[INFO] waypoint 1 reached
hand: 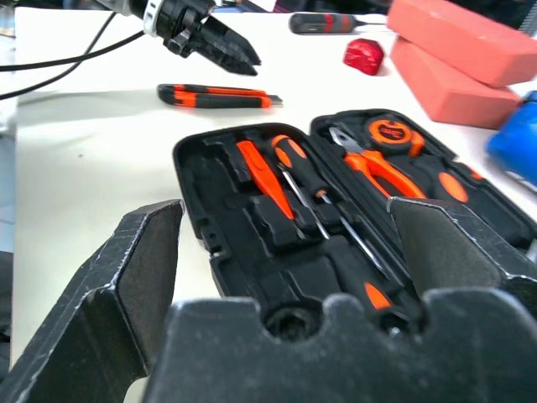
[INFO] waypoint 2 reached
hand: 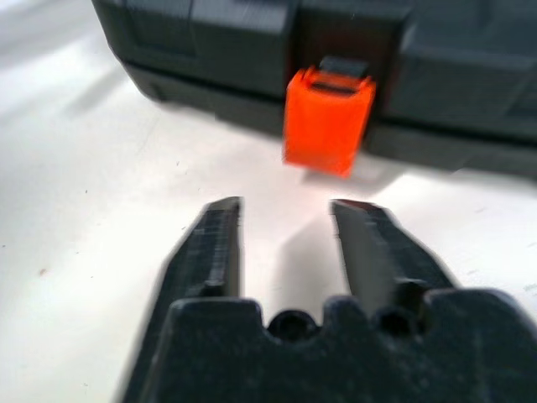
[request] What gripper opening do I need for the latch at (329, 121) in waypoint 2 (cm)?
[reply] 2.9
